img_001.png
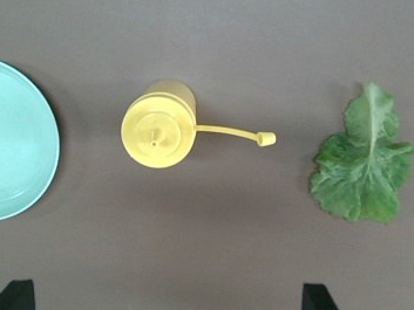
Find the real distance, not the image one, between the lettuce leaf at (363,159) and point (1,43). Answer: about 44.5 cm
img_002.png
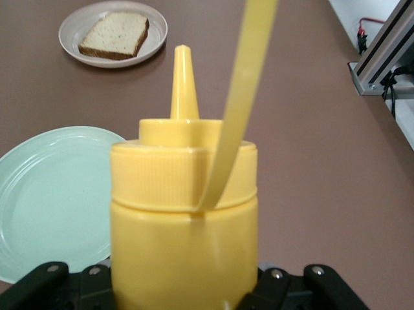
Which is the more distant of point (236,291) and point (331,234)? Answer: point (331,234)
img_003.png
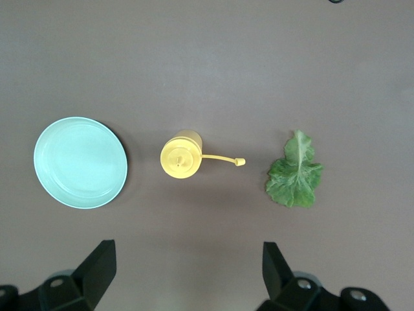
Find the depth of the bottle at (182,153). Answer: about 37.2 cm
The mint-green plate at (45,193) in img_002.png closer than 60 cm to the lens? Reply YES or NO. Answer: YES
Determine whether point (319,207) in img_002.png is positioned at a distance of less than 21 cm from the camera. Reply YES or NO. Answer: NO
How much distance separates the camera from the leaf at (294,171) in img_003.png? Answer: about 52.9 cm
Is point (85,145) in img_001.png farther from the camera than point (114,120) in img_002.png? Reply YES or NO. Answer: YES
